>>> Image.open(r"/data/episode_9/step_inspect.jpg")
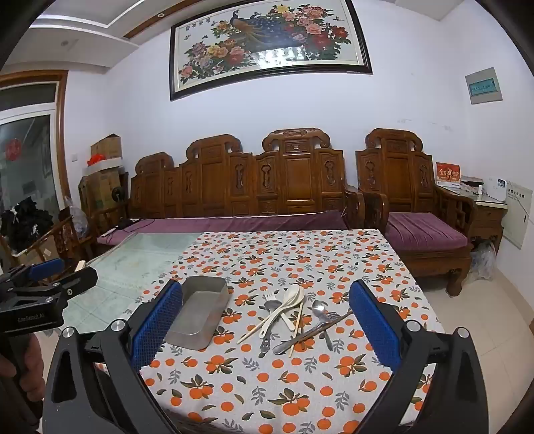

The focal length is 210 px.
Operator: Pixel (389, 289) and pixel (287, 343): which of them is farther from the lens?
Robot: pixel (389, 289)
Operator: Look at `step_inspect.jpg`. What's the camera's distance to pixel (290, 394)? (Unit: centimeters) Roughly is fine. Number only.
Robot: 26
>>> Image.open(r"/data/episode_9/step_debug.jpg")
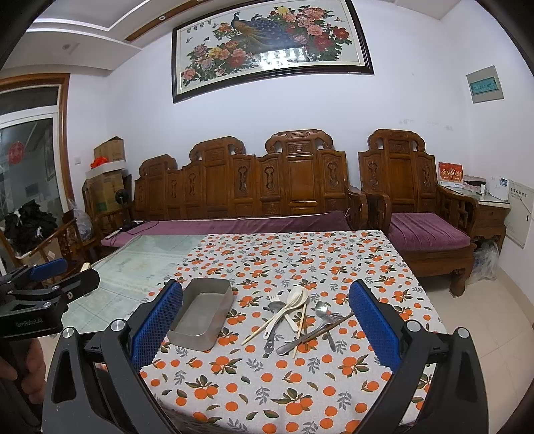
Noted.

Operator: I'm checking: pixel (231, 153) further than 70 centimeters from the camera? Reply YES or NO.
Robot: YES
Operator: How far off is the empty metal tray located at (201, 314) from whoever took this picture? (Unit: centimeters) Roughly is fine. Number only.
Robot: 48
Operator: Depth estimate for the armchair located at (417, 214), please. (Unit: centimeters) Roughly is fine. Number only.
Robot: 123
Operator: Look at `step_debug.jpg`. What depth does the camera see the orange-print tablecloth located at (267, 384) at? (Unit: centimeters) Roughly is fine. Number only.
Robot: 28
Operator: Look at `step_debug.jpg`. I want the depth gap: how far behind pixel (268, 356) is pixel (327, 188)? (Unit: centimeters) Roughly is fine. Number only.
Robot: 112
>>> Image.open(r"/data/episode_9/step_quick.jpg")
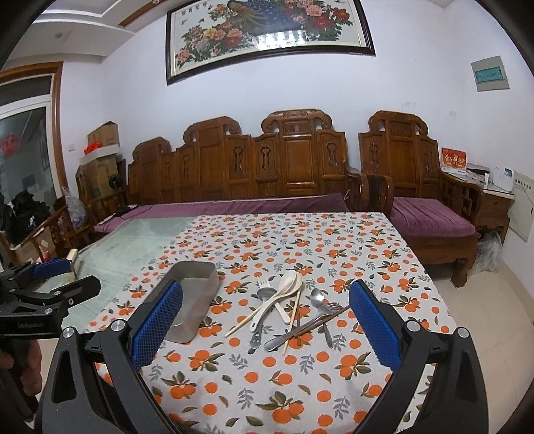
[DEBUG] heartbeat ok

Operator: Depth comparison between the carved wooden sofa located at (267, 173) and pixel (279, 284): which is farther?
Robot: carved wooden sofa located at (267, 173)
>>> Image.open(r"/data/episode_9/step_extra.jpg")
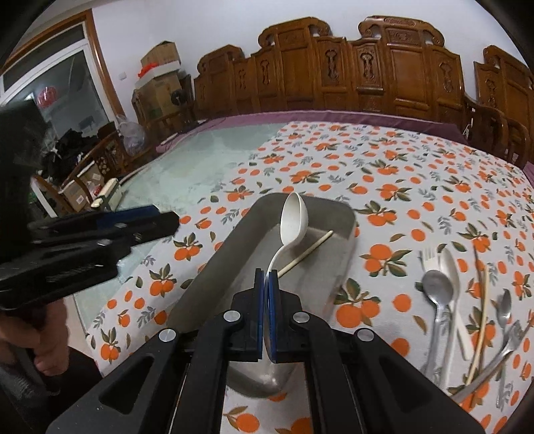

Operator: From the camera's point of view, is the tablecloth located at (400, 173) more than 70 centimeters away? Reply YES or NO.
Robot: NO
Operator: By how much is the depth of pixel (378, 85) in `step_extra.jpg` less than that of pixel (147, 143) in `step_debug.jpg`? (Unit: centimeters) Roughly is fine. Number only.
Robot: 97
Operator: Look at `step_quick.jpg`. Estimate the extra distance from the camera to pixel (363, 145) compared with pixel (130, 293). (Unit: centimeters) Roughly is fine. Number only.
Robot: 83
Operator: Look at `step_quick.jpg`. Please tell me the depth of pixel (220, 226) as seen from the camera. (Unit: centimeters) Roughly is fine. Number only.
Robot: 82
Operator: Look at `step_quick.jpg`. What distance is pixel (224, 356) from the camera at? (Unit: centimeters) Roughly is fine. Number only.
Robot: 30
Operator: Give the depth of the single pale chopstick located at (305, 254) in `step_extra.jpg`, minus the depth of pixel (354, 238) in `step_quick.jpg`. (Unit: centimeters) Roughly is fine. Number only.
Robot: -38
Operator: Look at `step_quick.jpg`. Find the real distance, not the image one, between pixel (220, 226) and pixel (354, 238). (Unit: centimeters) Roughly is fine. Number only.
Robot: 51
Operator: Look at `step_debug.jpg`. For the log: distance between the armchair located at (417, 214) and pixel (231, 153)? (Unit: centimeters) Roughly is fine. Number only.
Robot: 156
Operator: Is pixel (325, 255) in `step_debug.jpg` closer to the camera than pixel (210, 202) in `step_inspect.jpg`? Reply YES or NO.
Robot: YES
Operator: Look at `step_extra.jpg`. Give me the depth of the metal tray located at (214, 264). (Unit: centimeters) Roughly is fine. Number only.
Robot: 21
